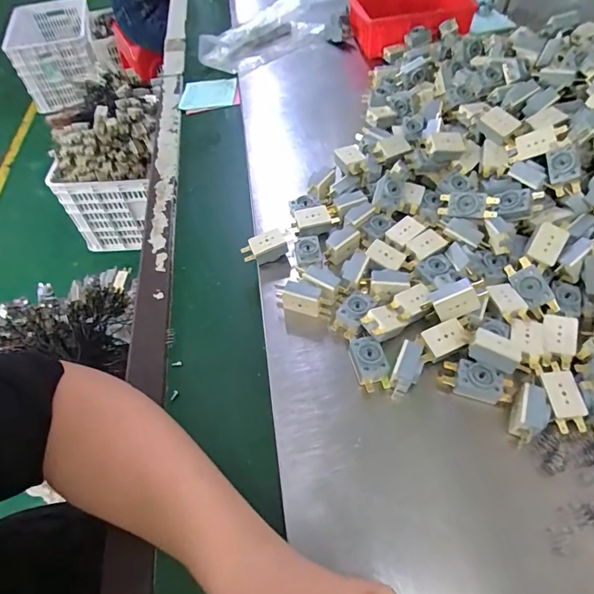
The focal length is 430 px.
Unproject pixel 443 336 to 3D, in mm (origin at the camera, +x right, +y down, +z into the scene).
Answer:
(132, 36, 385)

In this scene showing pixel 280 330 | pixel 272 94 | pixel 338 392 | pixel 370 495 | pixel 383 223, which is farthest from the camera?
pixel 272 94

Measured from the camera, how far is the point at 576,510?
0.318 metres

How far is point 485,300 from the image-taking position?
0.393 meters

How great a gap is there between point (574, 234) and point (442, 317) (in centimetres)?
16.3

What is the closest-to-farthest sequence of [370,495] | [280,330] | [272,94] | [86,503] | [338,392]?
1. [86,503]
2. [370,495]
3. [338,392]
4. [280,330]
5. [272,94]

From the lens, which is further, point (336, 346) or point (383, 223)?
point (383, 223)

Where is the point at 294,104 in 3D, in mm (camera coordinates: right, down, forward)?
(-5, -297, 656)

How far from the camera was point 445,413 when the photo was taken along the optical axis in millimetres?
367

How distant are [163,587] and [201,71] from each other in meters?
0.829

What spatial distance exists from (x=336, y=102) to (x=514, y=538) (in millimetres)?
597

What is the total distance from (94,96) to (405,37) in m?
1.064

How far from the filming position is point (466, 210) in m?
0.457

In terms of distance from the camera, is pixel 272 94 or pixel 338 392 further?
pixel 272 94

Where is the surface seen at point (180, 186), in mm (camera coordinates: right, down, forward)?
(-165, -157, 605)

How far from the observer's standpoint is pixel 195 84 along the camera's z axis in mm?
755

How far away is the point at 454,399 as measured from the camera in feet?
1.236

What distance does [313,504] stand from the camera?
32.5 cm

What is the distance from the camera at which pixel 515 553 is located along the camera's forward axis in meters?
0.304

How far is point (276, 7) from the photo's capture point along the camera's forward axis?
2.716ft

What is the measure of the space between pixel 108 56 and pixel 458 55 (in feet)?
6.706

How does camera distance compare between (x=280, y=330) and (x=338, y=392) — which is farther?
(x=280, y=330)

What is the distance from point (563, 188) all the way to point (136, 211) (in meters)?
1.335
